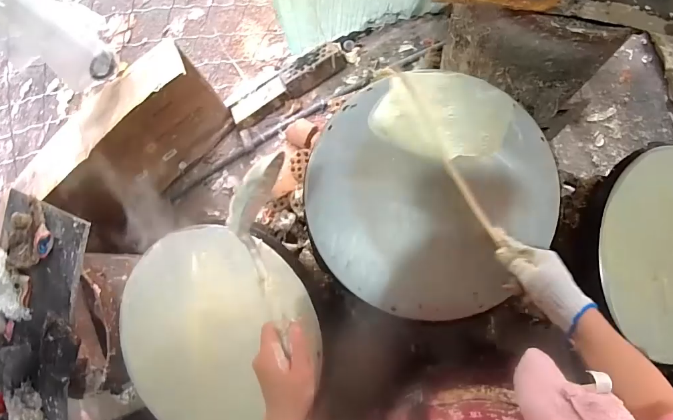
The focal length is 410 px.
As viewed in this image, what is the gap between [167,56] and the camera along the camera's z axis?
1059 mm

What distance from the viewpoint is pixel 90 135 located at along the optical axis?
106.8 cm

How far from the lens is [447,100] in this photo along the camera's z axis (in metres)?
0.61

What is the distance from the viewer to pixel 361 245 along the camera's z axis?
1.999 feet

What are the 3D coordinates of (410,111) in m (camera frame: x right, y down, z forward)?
(0.108, -0.150, 0.599)

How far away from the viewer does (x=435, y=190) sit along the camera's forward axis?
0.60 meters

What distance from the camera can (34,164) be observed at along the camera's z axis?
3.590ft

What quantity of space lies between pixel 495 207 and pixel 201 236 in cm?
46.5

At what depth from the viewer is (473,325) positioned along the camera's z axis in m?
1.26

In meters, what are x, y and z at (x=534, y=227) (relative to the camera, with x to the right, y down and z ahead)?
(0.290, 0.024, 0.555)

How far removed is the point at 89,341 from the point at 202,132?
90.9 centimetres

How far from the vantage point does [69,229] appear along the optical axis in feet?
2.32

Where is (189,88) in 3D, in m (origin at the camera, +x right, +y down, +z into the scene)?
(-0.516, -0.420, 1.318)

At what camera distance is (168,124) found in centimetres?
139.2
